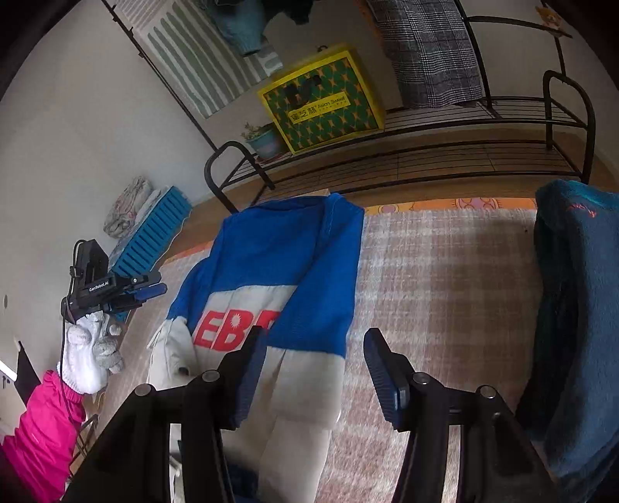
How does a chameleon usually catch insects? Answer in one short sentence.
A chameleon catches insects by shooting out its long, sticky tongue.

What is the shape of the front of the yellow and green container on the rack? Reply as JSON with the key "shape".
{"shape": "rectangle"}

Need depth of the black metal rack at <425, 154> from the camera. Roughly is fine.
around 32 inches

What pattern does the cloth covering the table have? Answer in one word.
Plaid

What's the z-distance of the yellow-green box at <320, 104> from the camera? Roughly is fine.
around 23 inches

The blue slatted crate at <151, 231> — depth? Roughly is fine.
around 66 inches

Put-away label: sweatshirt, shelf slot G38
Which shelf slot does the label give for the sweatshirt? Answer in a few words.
Shelf slot G38

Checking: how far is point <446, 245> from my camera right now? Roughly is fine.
around 8 inches

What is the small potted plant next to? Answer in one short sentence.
The potted plant is next to the yellow and green box on the rack.

